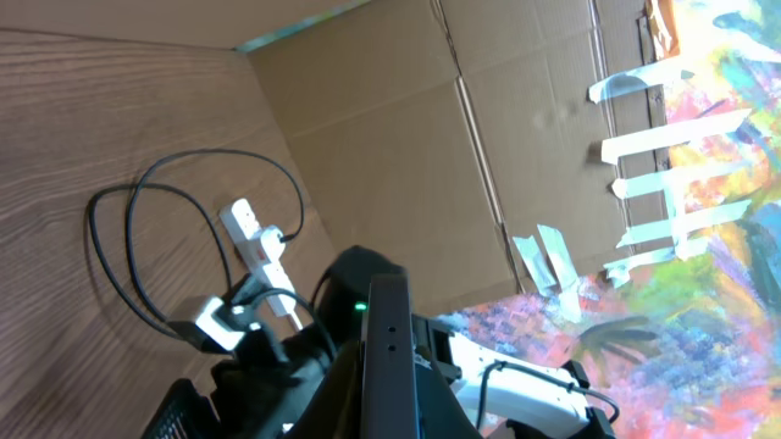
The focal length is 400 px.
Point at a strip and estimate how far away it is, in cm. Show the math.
Position in the image: (671, 134)
Edge pixels: (602, 154), (746, 118)
Apparent span = √((746 − 602)² + (154 − 118)²) = 148 px
Physical span ≈ 32.4 cm
Distance from the camera = focal length × physical span ÷ apparent span = 400 × 32.4 ÷ 148 = 87.6 cm
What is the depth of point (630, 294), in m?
1.082
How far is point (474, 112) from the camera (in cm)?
92.4
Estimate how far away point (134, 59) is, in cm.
52.8
